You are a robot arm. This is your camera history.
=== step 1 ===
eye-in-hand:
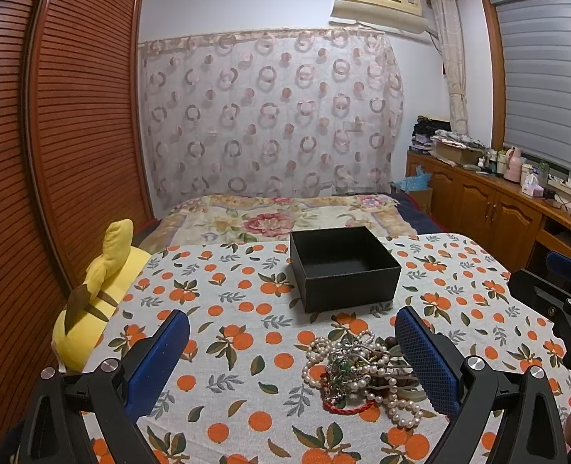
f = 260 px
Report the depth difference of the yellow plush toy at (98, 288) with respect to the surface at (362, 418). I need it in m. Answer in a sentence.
The yellow plush toy at (98, 288) is more remote from the camera than the surface at (362, 418) by 0.25 m.
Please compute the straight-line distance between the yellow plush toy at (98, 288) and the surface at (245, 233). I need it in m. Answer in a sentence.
Between the yellow plush toy at (98, 288) and the surface at (245, 233), the distance is 0.78 m.
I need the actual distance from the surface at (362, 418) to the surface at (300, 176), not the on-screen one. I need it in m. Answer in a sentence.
The straight-line distance between the surface at (362, 418) and the surface at (300, 176) is 2.14 m.
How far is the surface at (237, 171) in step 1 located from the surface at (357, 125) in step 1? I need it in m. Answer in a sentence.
The surface at (237, 171) in step 1 and the surface at (357, 125) in step 1 are 1.12 m apart.
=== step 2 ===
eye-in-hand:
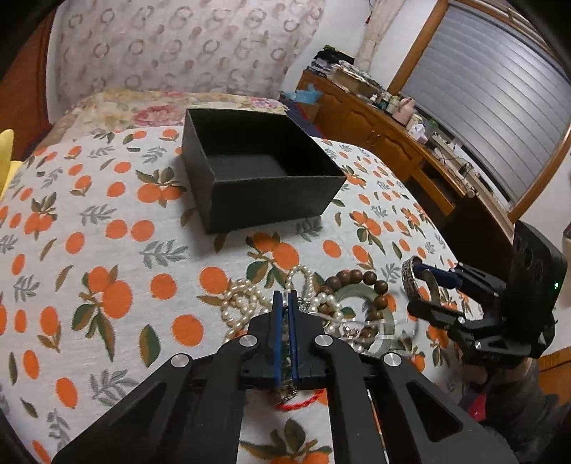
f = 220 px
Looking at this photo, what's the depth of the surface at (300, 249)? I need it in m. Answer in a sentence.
The surface at (300, 249) appears at a camera distance of 0.20 m.
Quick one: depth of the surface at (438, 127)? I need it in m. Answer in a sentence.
The surface at (438, 127) lies at roughly 1.20 m from the camera.
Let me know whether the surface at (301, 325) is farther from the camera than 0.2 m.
No.
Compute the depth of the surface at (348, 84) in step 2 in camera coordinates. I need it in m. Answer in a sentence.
Looking through the camera, the surface at (348, 84) in step 2 is about 1.40 m away.
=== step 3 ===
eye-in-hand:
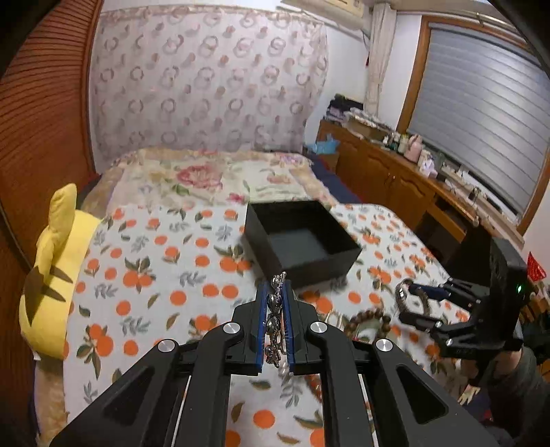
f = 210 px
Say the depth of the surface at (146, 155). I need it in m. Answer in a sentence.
The z-distance from the camera to the surface at (146, 155) is 1.06 m.
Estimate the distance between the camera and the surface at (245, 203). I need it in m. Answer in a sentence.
The surface at (245, 203) has a depth from the camera of 0.92 m.
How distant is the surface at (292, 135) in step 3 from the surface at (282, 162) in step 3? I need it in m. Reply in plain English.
Straight-line distance, the surface at (282, 162) in step 3 to the surface at (292, 135) in step 3: 0.94 m.
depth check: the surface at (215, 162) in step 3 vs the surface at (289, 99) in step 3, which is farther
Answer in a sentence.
Between the surface at (215, 162) in step 3 and the surface at (289, 99) in step 3, the object deeper in the scene is the surface at (289, 99) in step 3.
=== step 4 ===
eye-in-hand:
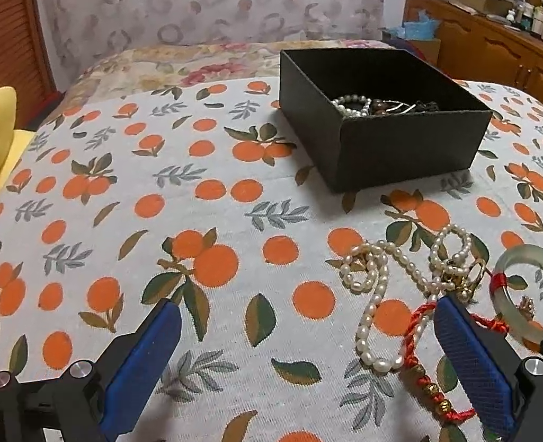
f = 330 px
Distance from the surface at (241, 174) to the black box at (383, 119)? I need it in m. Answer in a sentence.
The 3D distance between the black box at (383, 119) and the surface at (241, 174) comes to 0.10 m.
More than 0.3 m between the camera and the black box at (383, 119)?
No.
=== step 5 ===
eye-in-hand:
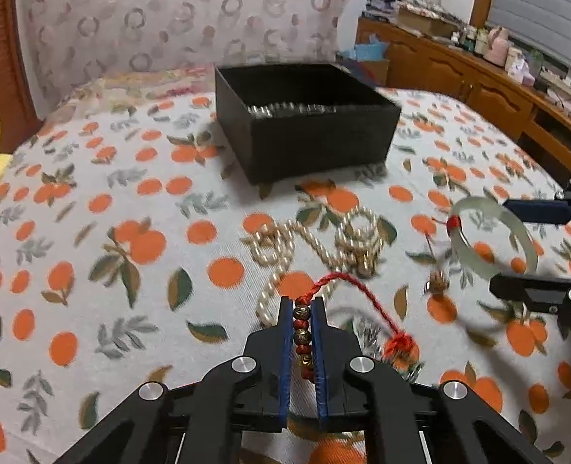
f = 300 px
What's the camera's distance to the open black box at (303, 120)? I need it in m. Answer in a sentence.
From the viewpoint of this photo, the open black box at (303, 120) is 0.19 m away.
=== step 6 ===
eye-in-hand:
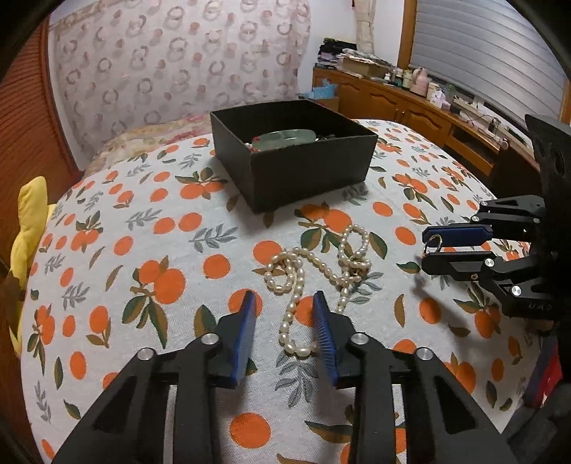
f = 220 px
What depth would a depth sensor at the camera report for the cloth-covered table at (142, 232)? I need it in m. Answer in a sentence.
The distance between the lens and the cloth-covered table at (142, 232) is 0.16 m.
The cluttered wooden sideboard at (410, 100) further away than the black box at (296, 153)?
Yes.
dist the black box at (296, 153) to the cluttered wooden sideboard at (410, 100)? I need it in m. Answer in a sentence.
The estimated distance from the cluttered wooden sideboard at (410, 100) to the black box at (296, 153) is 1.51 m.
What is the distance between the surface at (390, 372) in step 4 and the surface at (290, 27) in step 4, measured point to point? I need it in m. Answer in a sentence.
distance from the surface at (390, 372) in step 4 to the surface at (290, 27) in step 4 is roughly 2.16 m
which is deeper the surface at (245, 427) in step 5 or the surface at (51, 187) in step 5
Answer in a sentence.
Between the surface at (245, 427) in step 5 and the surface at (51, 187) in step 5, the object deeper in the scene is the surface at (51, 187) in step 5.
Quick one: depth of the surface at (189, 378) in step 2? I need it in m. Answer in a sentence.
From where the picture was taken, the surface at (189, 378) in step 2 is about 0.06 m away.
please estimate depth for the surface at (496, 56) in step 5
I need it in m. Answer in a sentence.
The surface at (496, 56) in step 5 sits 1.17 m from the camera.
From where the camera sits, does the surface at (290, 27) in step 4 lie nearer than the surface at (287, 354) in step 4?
No.
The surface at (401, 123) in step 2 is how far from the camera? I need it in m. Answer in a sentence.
From where the picture was taken, the surface at (401, 123) in step 2 is about 1.37 m away.
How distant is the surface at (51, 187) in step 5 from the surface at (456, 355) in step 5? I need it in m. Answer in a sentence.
The distance from the surface at (456, 355) in step 5 to the surface at (51, 187) in step 5 is 0.33 m.
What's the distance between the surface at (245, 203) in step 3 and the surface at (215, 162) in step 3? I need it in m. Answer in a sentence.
The surface at (245, 203) in step 3 and the surface at (215, 162) in step 3 are 0.48 m apart.
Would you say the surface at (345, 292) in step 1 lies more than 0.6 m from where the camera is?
No.
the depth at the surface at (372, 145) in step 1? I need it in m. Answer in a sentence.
From where the picture was taken, the surface at (372, 145) in step 1 is about 2.10 m away.
